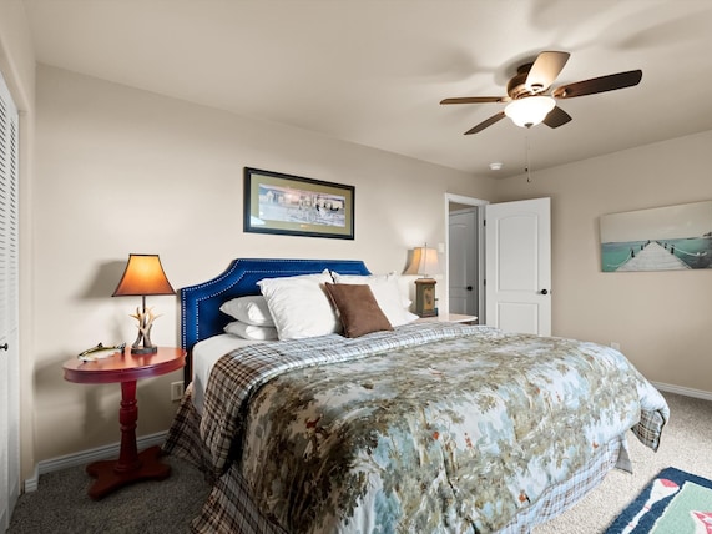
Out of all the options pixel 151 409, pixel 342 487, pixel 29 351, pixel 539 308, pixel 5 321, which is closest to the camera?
pixel 342 487

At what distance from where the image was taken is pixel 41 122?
7.25ft

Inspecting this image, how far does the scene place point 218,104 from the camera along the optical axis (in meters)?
2.77

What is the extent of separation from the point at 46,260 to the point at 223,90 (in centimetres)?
152

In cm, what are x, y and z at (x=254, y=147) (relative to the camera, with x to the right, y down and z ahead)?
(-81, -95, 301)

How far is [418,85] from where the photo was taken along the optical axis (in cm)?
251

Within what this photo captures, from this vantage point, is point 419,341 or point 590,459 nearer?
point 590,459

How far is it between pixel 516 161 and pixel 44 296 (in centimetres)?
432

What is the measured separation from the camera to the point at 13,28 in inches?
63.6

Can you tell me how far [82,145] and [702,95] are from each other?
4.18m

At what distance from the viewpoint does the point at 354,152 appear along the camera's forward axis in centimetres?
362

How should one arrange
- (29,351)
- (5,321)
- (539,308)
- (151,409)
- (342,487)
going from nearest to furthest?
1. (342,487)
2. (5,321)
3. (29,351)
4. (151,409)
5. (539,308)

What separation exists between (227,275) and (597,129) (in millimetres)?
3328

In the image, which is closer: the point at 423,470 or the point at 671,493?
the point at 423,470

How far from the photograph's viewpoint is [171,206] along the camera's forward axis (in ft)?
8.60

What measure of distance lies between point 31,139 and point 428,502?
2615 mm

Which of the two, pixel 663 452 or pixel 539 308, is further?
pixel 539 308

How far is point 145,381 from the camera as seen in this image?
2523 mm

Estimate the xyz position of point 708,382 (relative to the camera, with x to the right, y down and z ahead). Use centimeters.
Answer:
(316, 103, 335)

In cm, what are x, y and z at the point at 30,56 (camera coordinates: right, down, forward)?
(-174, -113, 203)

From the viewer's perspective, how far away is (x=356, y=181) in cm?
363

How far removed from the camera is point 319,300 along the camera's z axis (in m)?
2.48

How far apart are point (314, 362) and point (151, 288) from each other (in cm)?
115
